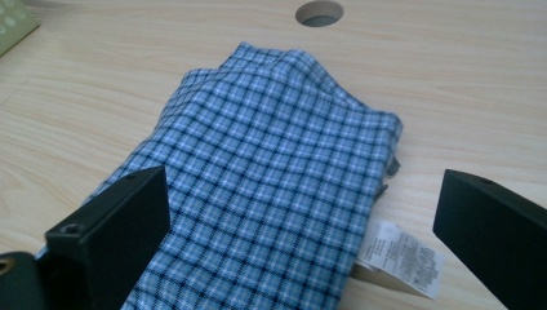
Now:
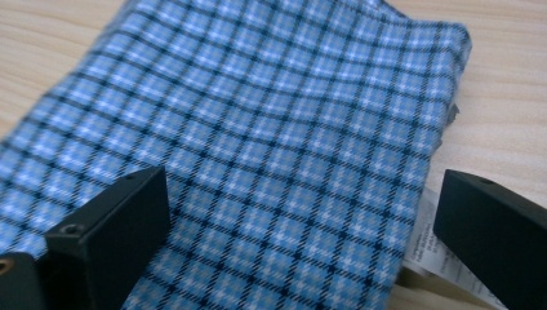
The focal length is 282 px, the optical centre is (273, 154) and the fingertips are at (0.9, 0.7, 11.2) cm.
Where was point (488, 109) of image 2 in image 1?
[420, 164]
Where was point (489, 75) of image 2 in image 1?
[422, 141]
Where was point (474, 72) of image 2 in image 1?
[412, 139]
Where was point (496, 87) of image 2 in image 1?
[425, 149]
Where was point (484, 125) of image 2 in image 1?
[417, 175]
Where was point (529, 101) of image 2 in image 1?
[446, 159]
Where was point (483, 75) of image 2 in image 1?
[418, 141]
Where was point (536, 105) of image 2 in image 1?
[449, 162]
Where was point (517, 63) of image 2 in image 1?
[440, 134]
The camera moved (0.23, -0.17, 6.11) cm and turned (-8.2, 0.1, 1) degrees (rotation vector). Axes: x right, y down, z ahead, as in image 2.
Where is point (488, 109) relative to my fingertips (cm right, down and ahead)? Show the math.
Same point in image 1: (420, 164)
Lens distortion: small
Without the rotation = (420, 164) rotated by (8.2, -0.1, -1) degrees = (420, 121)
Disparity in x = 420 − 488 = -68 px
Pixels from centre = 420 − 273 = 147 px
Depth = (focal length × move right − pixels from centre × move ahead) / disparity = (282 × 0.23 − 147 × 6.11) / (-68) = (64.86 − 898.17) / (-68) = -833.31 / (-68) = 12.3 cm
Right of the camera = (x − centre x) × depth / focal length = (488 − 273) × 12.3 / 282 = 9.4 cm
Down from the camera = (y − centre y) × depth / focal length = (109 − 154) × 12.3 / 282 = -2.0 cm
Offset = (right, down, depth) − fingertips = (9.4, -2.0, 12.3) − (0.9, 0.7, 11.2) = (8.5, -2.7, 1.1) cm
Between the fingers? no
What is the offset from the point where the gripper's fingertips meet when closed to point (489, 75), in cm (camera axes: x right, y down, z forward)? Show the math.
Same point in image 1: (422, 141)
Lens distortion: small
Without the rotation = (422, 141) rotated by (8.2, -0.1, -1) degrees = (423, 97)
Disparity in x = 423 − 489 = -66 px
Pixels from centre = 423 − 273 = 150 px
Depth = (focal length × move right − pixels from centre × move ahead) / disparity = (282 × 0.23 − 150 × 6.11) / (-66) = (64.86 − 916.5) / (-66) = -851.64 / (-66) = 12.9 cm
Right of the camera = (x − centre x) × depth / focal length = (489 − 273) × 12.9 / 282 = 9.9 cm
Down from the camera = (y − centre y) × depth / focal length = (75 − 154) × 12.9 / 282 = -3.6 cm
Offset = (right, down, depth) − fingertips = (9.9, -3.6, 12.9) − (0.9, 0.7, 11.2) = (9.0, -4.3, 1.7) cm
Between the fingers? no
